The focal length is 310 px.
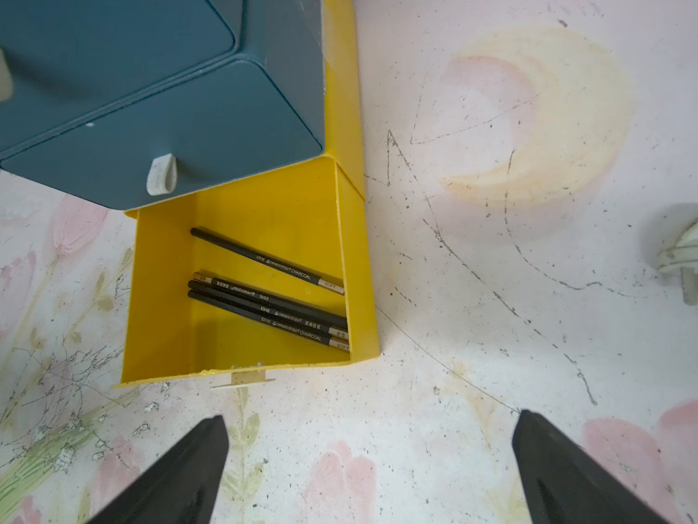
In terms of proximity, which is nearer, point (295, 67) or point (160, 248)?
point (295, 67)

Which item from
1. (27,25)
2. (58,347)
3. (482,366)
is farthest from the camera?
(58,347)

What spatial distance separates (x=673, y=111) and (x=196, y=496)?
1.036 feet

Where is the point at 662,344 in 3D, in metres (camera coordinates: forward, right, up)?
(0.170, 0.181, -0.045)

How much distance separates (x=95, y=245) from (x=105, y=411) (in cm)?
18.5

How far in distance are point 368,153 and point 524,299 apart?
16.9 centimetres

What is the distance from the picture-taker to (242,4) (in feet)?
0.428

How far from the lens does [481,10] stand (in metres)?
0.266

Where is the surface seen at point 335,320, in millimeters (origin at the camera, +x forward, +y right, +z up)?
(245, -10, -42)

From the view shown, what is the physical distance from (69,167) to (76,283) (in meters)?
0.259

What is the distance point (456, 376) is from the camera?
0.209m

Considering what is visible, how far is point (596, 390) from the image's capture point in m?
0.178

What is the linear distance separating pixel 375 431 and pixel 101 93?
0.237m

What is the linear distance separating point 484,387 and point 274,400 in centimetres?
16.1

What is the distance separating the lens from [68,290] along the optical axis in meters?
0.396

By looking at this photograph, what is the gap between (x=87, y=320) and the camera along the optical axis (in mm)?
370

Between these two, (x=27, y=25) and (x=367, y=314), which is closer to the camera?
(x=27, y=25)

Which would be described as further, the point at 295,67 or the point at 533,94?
the point at 533,94

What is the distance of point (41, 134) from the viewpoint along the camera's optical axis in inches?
6.81

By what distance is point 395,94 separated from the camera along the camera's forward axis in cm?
28.1

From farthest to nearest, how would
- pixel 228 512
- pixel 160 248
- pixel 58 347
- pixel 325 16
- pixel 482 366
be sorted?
pixel 58 347 > pixel 160 248 > pixel 228 512 > pixel 325 16 > pixel 482 366

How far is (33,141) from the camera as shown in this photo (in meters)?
0.178

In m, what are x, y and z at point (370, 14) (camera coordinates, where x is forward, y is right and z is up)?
(0.315, 0.023, 0.237)
